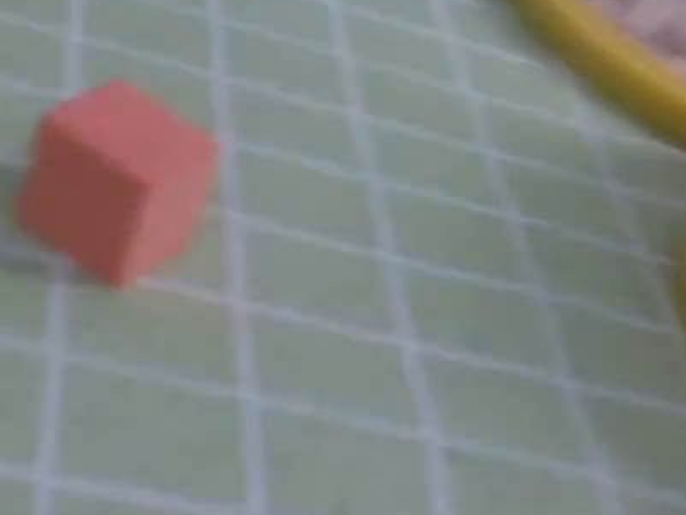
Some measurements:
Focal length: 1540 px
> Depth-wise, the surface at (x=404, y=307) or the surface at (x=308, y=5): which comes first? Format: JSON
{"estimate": "surface at (x=404, y=307)"}
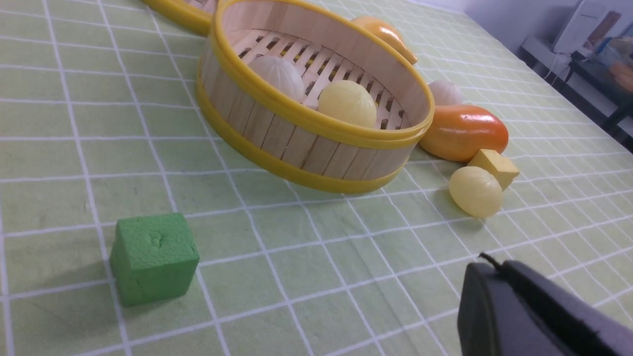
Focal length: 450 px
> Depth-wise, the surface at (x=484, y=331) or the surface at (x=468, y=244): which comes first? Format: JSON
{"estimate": "surface at (x=484, y=331)"}
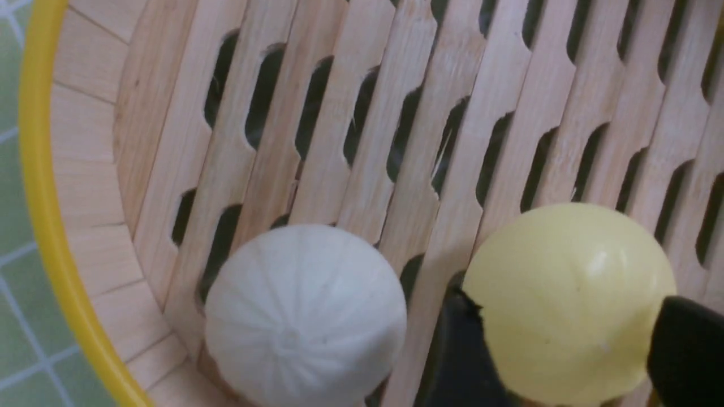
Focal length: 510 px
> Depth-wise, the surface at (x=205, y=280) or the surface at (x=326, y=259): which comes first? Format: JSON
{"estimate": "surface at (x=326, y=259)"}
